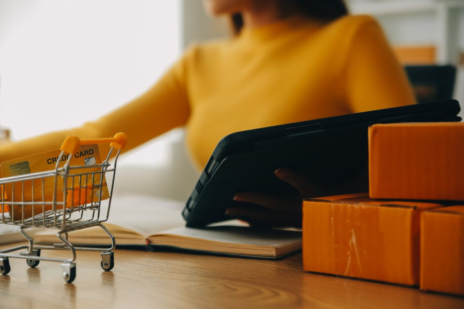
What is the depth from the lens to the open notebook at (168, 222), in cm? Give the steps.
Opposite edges: (72, 232), (301, 249)
Real size across the line of sight ≈ 32.1 cm
Size in the image = √((301 − 72)² + (249 − 232)²) = 230 px
Focal length ≈ 460 px
Distance from the camera = focal length × real size / size in the image = 460 × 32.1 / 230 = 64.2 cm
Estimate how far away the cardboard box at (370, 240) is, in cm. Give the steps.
Opposite edges: (302, 230), (419, 244)
Real size across the line of sight ≈ 12.1 cm
Size in the image = √((419 − 302)² + (244 − 230)²) = 118 px
Distance from the camera = focal length × real size / size in the image = 460 × 12.1 / 118 = 47.2 cm
